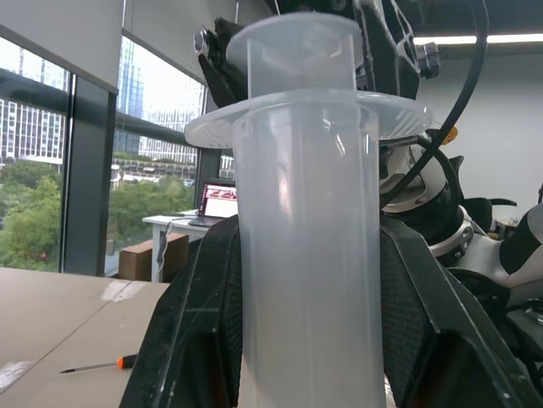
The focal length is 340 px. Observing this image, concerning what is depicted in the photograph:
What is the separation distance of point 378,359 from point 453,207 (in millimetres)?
237

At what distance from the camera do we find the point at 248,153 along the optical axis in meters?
0.080

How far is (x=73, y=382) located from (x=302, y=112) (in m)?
0.372

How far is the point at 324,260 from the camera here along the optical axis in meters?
0.075

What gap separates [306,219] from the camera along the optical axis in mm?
76

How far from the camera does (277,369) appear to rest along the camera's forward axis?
0.258 feet

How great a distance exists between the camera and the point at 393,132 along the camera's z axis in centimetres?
9.0

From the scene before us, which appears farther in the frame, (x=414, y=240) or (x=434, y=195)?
(x=434, y=195)

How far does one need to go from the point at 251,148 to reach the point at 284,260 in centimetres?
2.7

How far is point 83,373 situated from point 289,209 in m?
0.367

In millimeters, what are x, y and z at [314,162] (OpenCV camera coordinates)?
(9, -9, 74)

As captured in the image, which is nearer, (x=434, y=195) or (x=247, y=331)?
(x=247, y=331)

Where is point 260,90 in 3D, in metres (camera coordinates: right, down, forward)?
(-0.003, -0.028, 0.085)

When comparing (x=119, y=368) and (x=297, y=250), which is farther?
(x=119, y=368)

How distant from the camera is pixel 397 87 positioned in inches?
3.84

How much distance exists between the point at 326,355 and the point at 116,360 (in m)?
0.367

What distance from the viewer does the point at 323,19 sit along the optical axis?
82 millimetres

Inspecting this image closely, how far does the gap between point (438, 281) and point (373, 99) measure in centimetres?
4.0

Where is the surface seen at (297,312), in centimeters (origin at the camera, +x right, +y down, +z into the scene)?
(0.6, 2.5, 7.7)

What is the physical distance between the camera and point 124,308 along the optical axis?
50.0cm

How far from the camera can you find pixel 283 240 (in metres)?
0.077
